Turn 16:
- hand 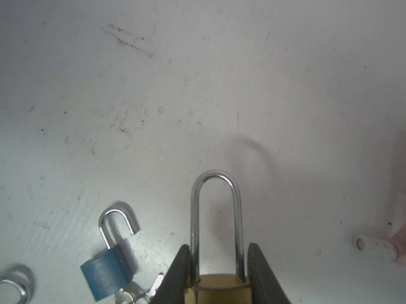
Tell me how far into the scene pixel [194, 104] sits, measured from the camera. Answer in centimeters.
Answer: About 12.1 centimetres.
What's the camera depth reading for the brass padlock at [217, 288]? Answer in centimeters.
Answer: About 6.5 centimetres.
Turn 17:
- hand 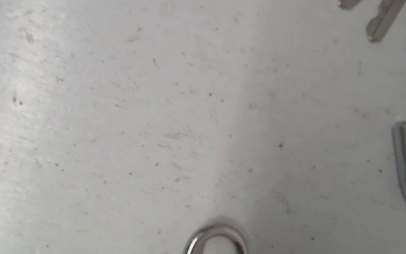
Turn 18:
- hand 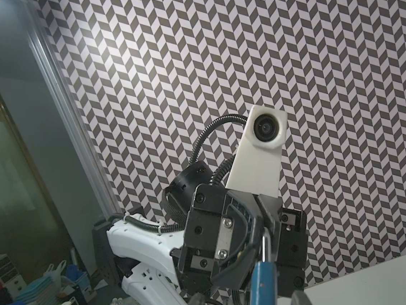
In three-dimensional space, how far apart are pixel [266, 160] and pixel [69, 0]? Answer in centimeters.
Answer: About 71.4 centimetres.
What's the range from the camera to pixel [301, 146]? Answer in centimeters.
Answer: About 63.5 centimetres.
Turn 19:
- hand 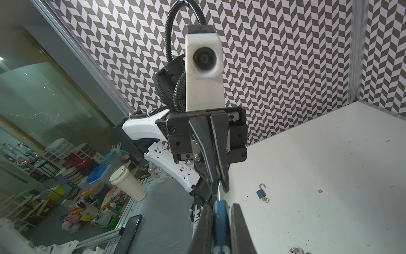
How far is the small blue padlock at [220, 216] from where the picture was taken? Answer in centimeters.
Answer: About 7.9 centimetres.
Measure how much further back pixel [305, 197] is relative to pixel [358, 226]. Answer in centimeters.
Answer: About 9.7 centimetres.
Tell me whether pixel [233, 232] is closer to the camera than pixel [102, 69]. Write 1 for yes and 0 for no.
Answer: 1
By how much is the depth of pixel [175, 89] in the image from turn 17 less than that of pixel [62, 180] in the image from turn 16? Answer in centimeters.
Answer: 3.1 centimetres.
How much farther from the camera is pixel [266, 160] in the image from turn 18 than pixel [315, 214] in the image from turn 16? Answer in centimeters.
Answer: 8.1 centimetres.
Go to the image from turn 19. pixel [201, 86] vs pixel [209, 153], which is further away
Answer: Pixel [201, 86].
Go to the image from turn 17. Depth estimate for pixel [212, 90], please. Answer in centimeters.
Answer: About 9.8 centimetres.
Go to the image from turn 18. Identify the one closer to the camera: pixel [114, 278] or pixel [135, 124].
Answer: Pixel [114, 278].
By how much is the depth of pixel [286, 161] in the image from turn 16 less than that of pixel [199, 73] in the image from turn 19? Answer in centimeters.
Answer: 2.5 centimetres.
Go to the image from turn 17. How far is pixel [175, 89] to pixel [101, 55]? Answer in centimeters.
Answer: About 2.2 centimetres.
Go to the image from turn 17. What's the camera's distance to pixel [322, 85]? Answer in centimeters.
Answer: About 10.4 centimetres.
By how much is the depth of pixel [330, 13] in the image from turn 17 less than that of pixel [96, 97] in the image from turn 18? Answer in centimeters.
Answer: 60.2 centimetres.
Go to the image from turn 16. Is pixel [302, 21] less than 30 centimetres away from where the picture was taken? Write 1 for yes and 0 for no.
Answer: 1
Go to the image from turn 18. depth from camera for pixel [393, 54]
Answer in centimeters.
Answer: About 56.4 centimetres.
